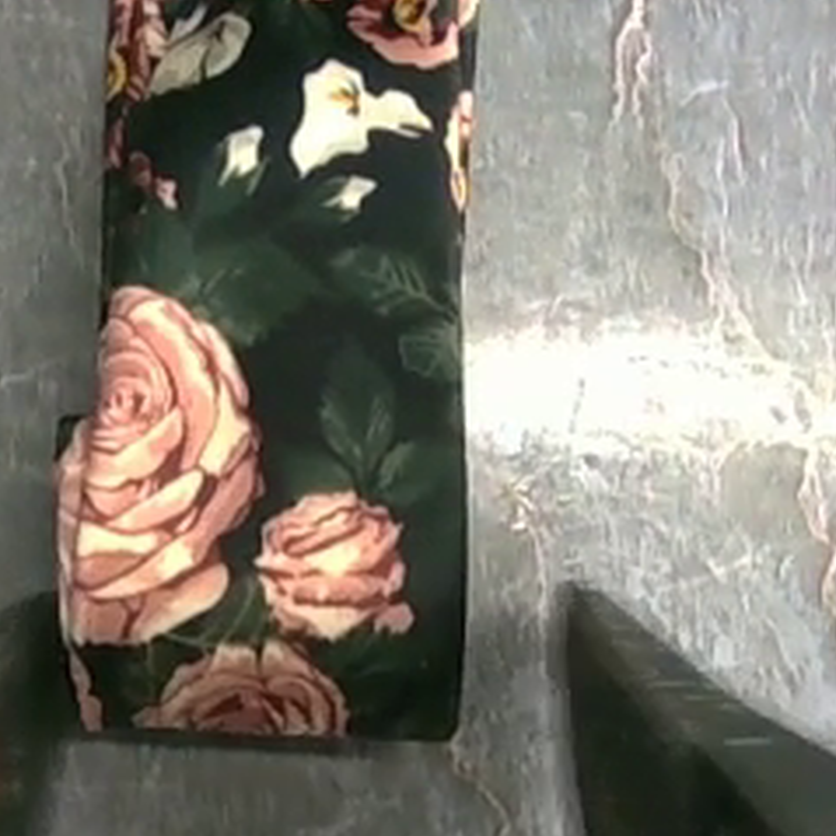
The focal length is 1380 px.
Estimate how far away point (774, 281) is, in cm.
16.8
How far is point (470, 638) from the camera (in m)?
0.16
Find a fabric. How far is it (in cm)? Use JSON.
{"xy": [260, 484], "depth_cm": 12.7}
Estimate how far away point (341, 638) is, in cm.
12.7
